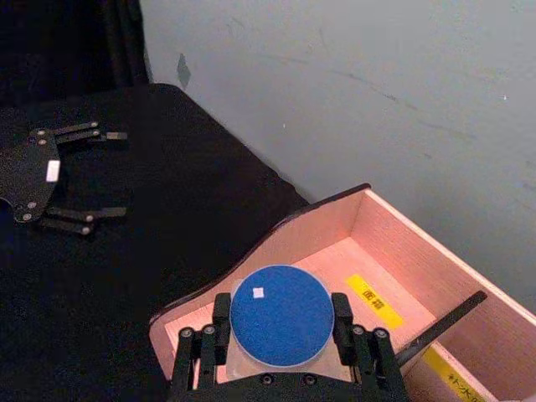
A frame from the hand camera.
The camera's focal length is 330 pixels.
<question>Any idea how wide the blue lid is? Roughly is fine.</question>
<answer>5 centimeters</answer>
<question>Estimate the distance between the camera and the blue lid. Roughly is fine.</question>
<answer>15 centimeters</answer>
